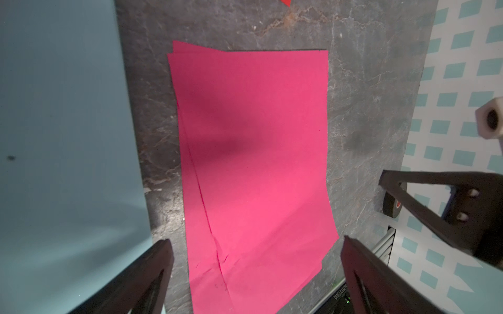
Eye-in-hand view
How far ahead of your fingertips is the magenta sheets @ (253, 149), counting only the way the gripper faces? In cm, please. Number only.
6.4

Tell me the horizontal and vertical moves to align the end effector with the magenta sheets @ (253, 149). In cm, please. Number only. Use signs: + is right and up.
0.0, 2.7

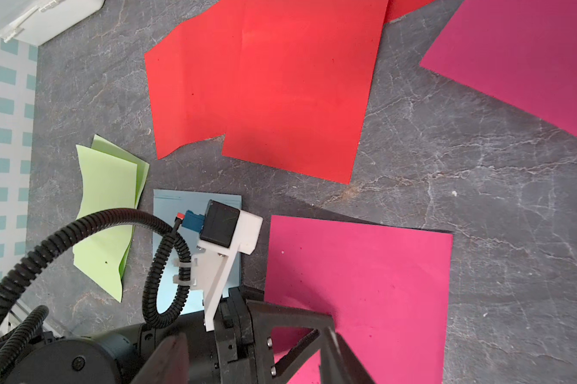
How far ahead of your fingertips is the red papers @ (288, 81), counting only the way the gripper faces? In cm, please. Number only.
25.4

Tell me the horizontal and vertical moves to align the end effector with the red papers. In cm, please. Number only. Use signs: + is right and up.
3.9, 5.4

